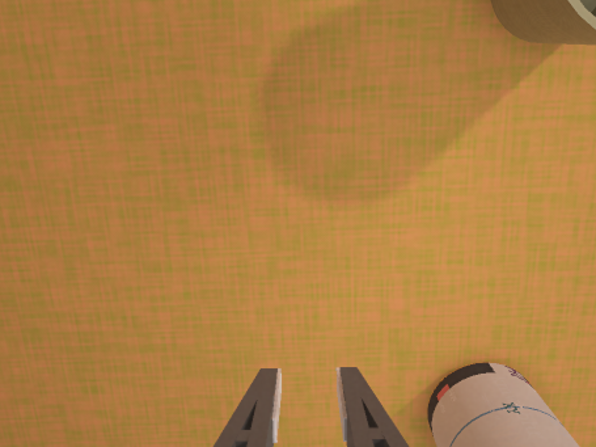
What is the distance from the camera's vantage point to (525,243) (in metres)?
0.29

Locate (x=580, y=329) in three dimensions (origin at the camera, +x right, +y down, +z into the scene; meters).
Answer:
(0.188, 0.071, 0.303)

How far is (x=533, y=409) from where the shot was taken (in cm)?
25.7

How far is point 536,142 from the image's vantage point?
10.87 inches

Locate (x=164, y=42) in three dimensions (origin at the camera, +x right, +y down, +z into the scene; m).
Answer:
(-0.076, -0.103, 0.271)

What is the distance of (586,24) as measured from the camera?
176mm

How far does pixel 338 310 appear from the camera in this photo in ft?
1.00

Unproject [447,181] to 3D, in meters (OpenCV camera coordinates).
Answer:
(0.092, -0.025, 0.283)

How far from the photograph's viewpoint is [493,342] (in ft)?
1.01

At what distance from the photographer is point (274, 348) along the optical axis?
31.3 cm

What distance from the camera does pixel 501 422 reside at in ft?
0.81

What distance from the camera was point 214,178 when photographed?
0.29 meters
